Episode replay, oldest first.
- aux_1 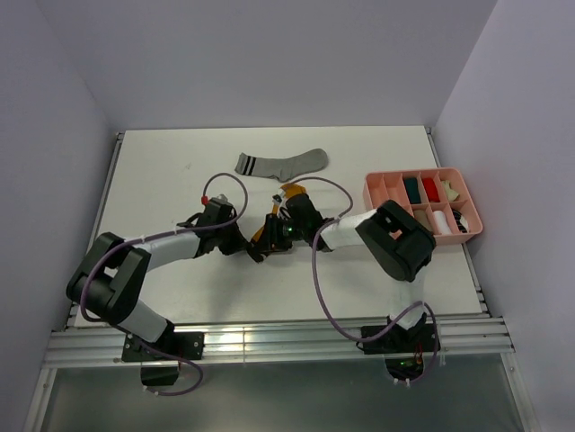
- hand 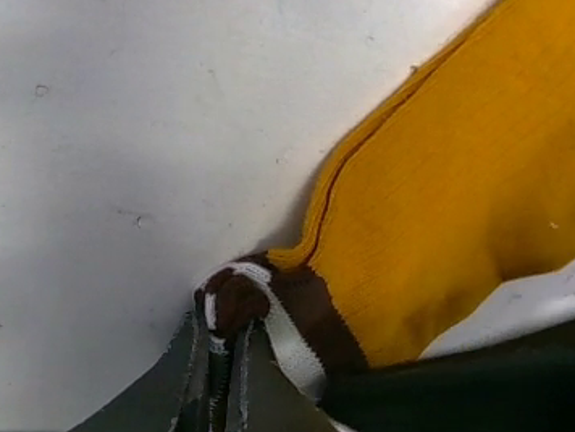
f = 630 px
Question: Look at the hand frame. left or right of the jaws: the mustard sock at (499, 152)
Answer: Right

